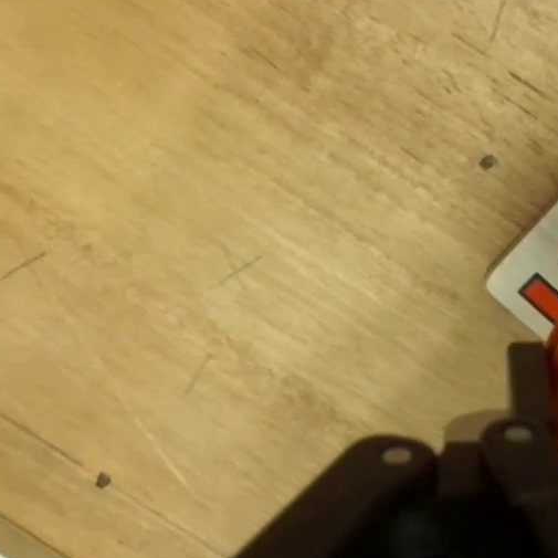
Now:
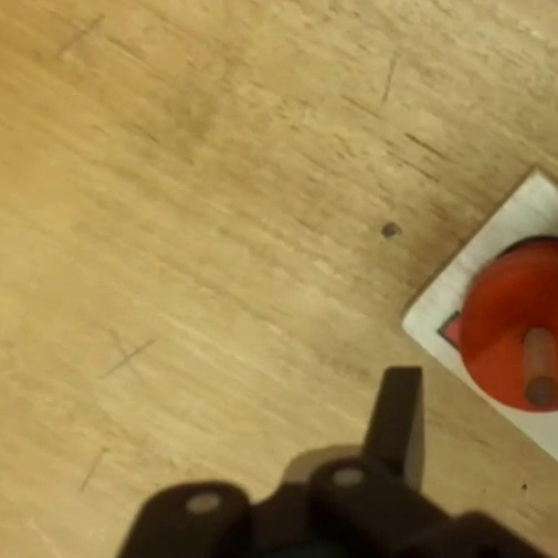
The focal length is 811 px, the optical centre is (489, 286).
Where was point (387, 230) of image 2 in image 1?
[485, 162]
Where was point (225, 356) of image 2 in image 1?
[326, 273]
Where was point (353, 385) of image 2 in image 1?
[443, 306]
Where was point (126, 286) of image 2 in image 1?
[239, 204]
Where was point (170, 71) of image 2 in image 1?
[294, 3]
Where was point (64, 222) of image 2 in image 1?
[186, 141]
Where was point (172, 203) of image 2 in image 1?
[287, 128]
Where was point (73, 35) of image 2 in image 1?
out of view
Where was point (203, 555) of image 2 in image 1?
on the gripper
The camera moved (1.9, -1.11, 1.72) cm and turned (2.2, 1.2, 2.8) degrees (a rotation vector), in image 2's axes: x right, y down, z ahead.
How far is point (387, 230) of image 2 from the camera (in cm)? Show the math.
In image 1: (485, 162)
Lens distortion: small
Corrected for the turn = (485, 162) rotated by (-2.2, -1.2, -2.8) degrees = (463, 194)
Disparity in x = 463 - 387 = 76 px
Pixels from centre = 463 - 489 = -26 px
Depth = (focal length * move right - pixels from centre * move ahead) / disparity = (811 * 1.9 - (-26) * 1.72) / 76 = (1540.9 - (-44.72)) / 76 = 1585.62 / 76 = 20.9 cm
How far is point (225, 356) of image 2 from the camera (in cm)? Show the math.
In image 1: (326, 273)
Lens distortion: small
Corrected for the turn = (326, 273) rotated by (-2.2, -1.2, -2.8) degrees = (309, 313)
Disparity in x = 309 - 225 = 84 px
Pixels from centre = 309 - 489 = -180 px
Depth = (focal length * move right - pixels from centre * move ahead) / disparity = (811 * 1.9 - (-180) * 1.72) / 84 = (1540.9 - (-309.6)) / 84 = 1850.5 / 84 = 22.0 cm
